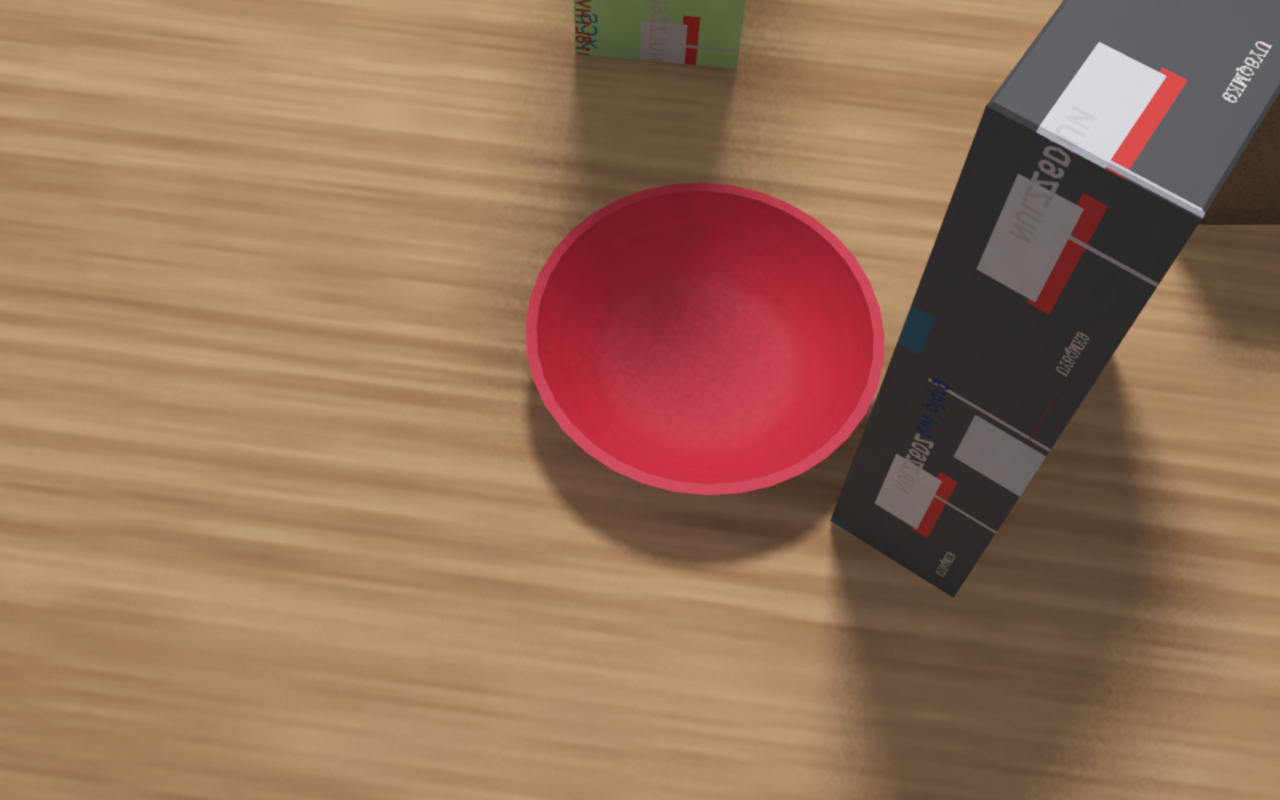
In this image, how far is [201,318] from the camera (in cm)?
41.8

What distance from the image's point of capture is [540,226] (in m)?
0.435

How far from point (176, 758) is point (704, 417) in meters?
0.164

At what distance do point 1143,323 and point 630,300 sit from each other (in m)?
0.152

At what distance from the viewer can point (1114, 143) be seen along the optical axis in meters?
0.232

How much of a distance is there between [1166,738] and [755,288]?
0.540 feet

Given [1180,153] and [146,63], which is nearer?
[1180,153]

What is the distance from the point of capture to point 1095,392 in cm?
41.4

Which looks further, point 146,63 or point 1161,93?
point 146,63

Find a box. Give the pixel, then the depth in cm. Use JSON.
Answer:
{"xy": [1051, 259], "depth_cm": 25.5}

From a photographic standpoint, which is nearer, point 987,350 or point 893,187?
point 987,350

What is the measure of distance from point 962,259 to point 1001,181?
0.026 m

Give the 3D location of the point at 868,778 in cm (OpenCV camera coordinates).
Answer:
(5.7, 9.5, 36.2)

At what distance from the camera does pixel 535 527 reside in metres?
0.391

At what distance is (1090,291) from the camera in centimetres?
25.5

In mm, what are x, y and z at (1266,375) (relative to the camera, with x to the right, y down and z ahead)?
(182, -7, 418)

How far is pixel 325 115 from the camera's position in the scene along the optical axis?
17.81 inches

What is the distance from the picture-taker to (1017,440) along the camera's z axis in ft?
1.005
